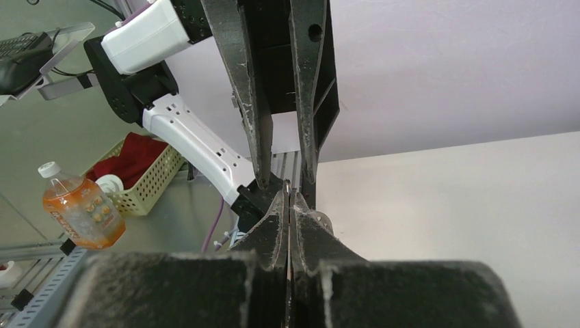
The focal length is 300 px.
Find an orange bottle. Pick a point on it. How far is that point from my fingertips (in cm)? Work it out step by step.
Where the fingertips would meet: pixel (289, 197), depth ≈ 14.9 cm
Orange bottle: pixel (77, 203), depth ≈ 54.8 cm
Ahead = object depth - fingertip depth = 54.8 - 14.9 = 39.9 cm
Right of the fingertips ≈ -40.2 cm
Down from the fingertips ≈ 5.7 cm
Total distance = sqrt(ahead^2 + right^2 + down^2) = sqrt(39.9^2 + (-40.2)^2 + 5.7^2) = 56.9 cm
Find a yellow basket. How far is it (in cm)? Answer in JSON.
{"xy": [133, 201], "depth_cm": 65.7}
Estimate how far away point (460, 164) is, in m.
0.622
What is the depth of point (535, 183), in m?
0.538
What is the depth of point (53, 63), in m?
0.461
